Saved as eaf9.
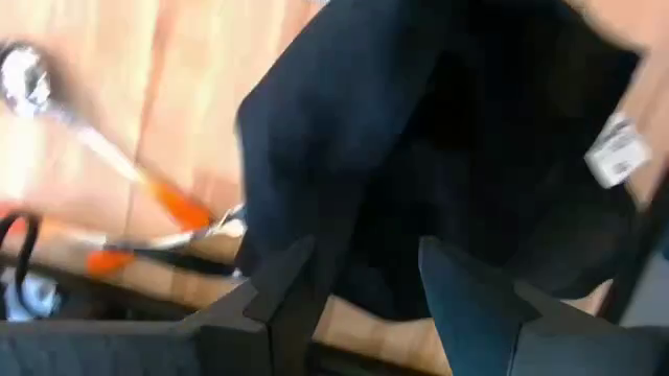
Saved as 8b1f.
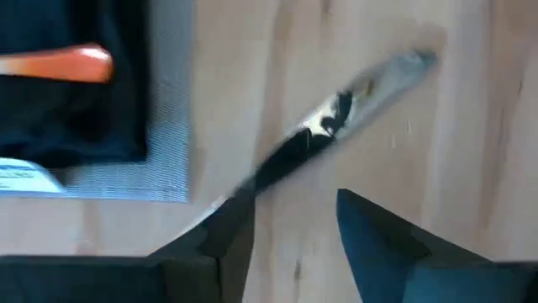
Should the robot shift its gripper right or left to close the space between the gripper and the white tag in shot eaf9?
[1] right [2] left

1

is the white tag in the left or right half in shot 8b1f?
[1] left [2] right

1

